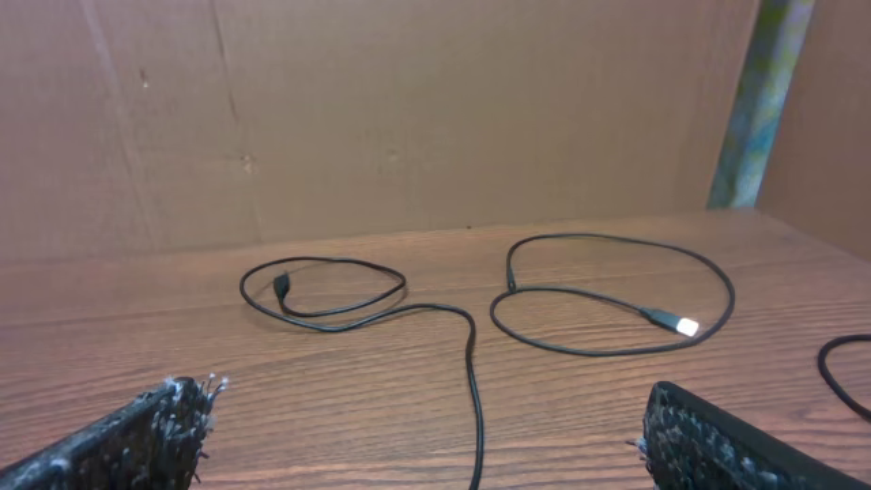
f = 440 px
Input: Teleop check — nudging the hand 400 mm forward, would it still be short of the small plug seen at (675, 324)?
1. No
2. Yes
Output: 1
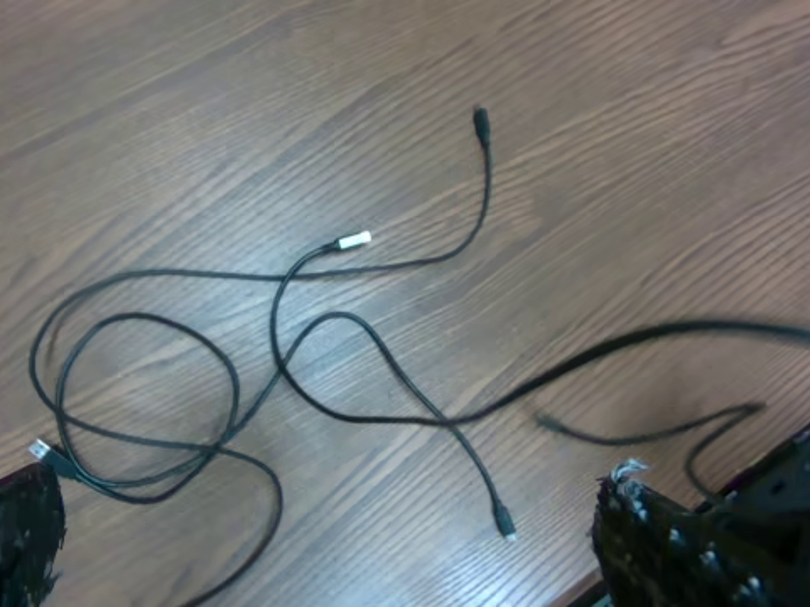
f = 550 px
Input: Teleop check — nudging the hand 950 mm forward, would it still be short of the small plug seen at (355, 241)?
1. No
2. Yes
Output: 1
